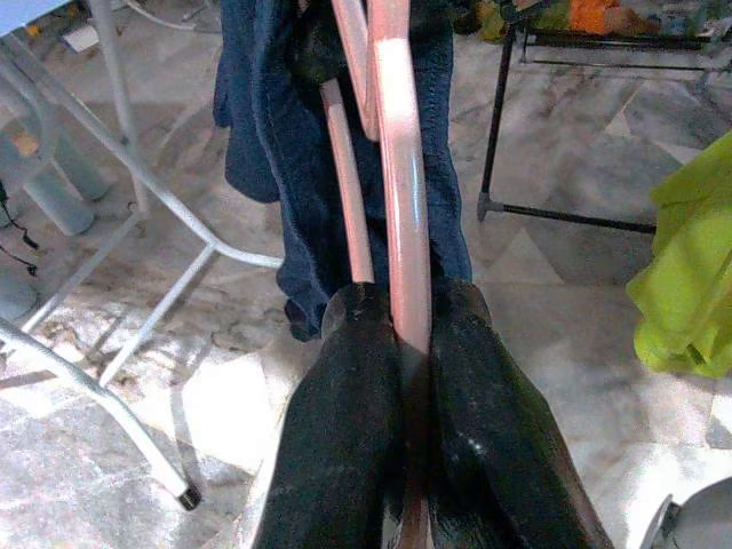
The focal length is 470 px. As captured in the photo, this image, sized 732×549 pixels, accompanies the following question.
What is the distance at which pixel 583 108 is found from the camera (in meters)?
1.23

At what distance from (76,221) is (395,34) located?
47.47 inches

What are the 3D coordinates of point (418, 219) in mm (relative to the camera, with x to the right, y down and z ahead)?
(8, -9, 74)

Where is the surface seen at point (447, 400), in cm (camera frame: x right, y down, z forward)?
(1.0, 1.7, 6.2)

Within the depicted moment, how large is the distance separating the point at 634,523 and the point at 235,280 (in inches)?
31.70

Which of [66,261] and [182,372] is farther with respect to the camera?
[66,261]

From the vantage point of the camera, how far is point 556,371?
811 millimetres

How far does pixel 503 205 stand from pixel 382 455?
997mm

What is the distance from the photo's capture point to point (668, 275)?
1.422 ft

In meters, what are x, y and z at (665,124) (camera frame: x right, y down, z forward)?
(0.744, -0.382, 1.159)

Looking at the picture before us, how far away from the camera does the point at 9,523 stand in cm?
71.9

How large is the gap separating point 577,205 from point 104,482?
3.476ft

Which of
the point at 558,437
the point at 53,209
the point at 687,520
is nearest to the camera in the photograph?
the point at 558,437

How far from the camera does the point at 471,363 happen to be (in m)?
0.07

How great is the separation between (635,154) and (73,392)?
4.294 ft

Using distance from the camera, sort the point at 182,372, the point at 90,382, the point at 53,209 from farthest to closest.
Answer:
the point at 53,209 → the point at 182,372 → the point at 90,382

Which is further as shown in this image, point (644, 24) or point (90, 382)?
point (644, 24)

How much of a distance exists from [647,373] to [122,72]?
953 mm

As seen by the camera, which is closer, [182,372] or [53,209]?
[182,372]

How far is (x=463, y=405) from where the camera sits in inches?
2.39

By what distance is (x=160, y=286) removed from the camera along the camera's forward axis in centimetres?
96.3

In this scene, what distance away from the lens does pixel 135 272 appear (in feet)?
3.24

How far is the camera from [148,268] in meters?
0.99
